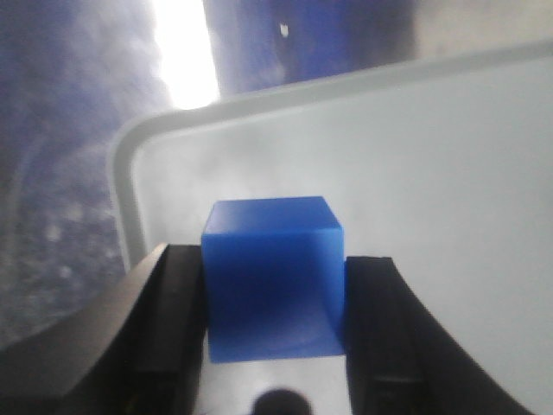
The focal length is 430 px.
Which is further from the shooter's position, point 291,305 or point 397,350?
point 291,305

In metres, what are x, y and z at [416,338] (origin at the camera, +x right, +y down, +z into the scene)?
(0.029, 0.028, 0.083)

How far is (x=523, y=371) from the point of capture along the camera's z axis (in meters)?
0.268

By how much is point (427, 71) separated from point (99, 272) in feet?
0.761

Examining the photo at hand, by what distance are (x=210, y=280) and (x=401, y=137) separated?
0.666 feet

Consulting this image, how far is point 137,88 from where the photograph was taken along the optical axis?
0.248m

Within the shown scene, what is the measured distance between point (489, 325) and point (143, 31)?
0.273 metres

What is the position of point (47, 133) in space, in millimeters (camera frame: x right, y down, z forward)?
(-119, -32, 240)

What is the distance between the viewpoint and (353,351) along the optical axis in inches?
3.65

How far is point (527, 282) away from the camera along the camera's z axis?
0.278m

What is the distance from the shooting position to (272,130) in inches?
10.23

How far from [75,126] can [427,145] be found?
210 mm

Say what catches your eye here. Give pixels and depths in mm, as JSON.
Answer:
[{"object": "small matte blue cube", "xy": [272, 272], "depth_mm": 102}]

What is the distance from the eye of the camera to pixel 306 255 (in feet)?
0.332

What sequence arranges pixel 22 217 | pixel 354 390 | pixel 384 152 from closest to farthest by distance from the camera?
pixel 354 390, pixel 22 217, pixel 384 152

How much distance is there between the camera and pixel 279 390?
251 millimetres

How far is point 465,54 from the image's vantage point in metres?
0.285
